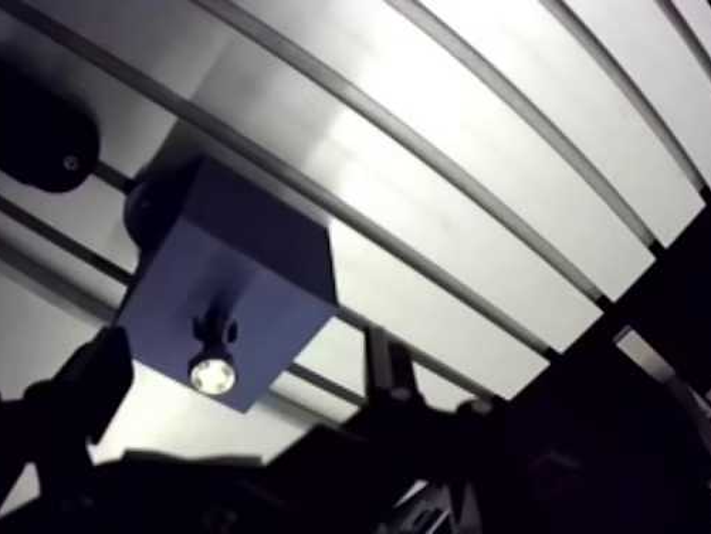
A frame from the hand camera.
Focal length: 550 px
Measured from the camera, the surface at 320,310 is 223 millimeters away.
Depth-wise, of the surface at 308,173 and the surface at 146,324, the nearer is the surface at 146,324.
The distance from the camera to the surface at 415,208 is 281 millimeters.
Relative to the camera, the surface at 389,110 sits at a depth of 253 millimeters.
The surface at 190,70 is at a depth of 232 millimeters.
As far as I can tell, the surface at 249,244 is 216 millimeters from the camera.
From the surface at 249,244 to the surface at 415,208 it is 100 millimeters.
